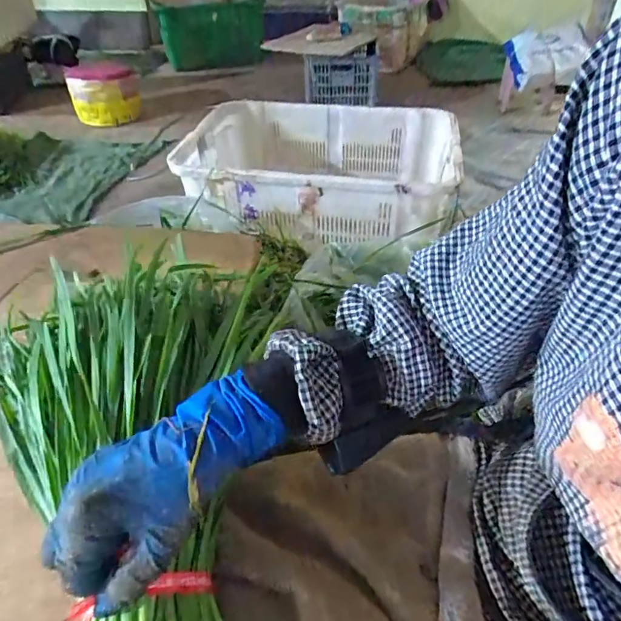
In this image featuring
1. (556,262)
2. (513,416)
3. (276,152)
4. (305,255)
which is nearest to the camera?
(556,262)

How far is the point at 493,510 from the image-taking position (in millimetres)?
390

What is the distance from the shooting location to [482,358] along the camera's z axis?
32.2cm

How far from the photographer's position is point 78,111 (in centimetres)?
221.6

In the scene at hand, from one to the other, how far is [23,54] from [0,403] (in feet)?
8.273

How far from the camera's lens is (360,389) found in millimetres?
347

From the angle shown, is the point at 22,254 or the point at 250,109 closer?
the point at 22,254

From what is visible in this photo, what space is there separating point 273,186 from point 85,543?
0.929 m

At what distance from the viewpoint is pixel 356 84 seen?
233.5 centimetres

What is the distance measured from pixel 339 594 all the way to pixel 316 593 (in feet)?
0.057

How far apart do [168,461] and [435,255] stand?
0.233 m

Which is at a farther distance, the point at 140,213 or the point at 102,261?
the point at 140,213

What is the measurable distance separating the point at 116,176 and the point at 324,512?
5.849ft

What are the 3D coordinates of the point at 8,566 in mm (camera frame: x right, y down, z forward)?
(-236, 200, 367)

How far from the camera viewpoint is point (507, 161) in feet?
6.344

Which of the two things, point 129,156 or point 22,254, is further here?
point 129,156

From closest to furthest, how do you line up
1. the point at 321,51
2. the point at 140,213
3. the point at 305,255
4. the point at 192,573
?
1. the point at 192,573
2. the point at 140,213
3. the point at 305,255
4. the point at 321,51

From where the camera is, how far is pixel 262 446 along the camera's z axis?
0.959ft

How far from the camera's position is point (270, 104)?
57.56 inches

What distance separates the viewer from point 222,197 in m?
1.148

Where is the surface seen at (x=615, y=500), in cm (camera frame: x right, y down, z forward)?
(17.3, 10.8, 26.6)

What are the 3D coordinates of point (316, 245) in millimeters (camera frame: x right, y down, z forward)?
(16, -165, 1188)

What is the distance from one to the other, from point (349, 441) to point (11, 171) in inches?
73.92
